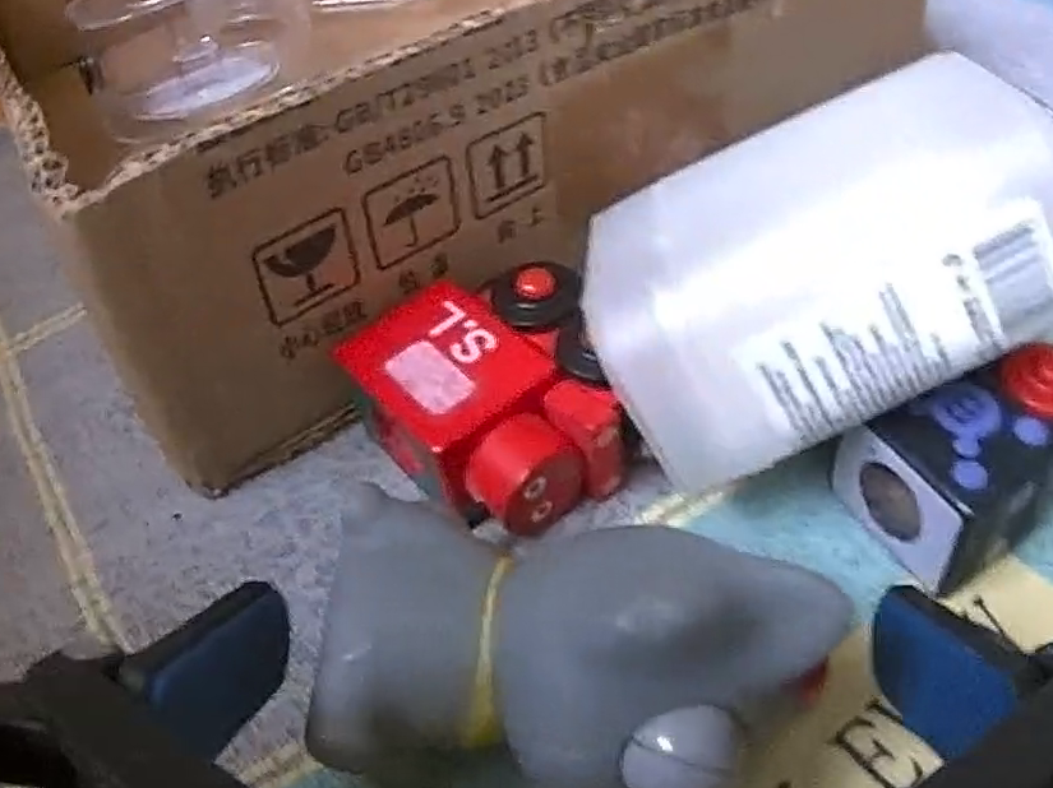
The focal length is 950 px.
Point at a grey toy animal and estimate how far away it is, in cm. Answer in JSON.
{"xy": [636, 648], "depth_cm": 11.2}
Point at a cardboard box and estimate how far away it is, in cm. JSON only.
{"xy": [546, 112], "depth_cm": 19.2}
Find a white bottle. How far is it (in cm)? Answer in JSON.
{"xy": [853, 304], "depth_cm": 14.2}
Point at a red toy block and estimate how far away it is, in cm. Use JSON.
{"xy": [470, 393], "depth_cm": 17.2}
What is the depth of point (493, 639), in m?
0.12
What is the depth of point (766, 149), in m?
0.17
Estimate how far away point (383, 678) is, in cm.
12.0
